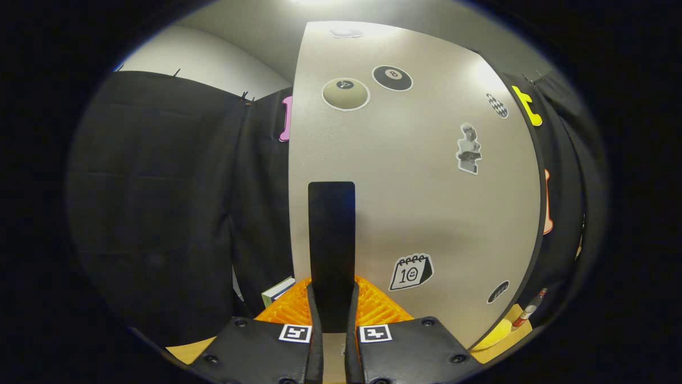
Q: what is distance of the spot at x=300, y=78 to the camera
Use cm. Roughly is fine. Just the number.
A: 16
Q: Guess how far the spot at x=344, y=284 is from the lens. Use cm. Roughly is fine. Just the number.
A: 12
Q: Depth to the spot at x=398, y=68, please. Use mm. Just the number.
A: 165
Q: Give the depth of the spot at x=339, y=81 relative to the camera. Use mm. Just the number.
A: 168
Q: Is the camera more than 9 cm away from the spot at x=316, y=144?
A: Yes.
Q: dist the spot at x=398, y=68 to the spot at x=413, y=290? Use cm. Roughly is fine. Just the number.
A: 28
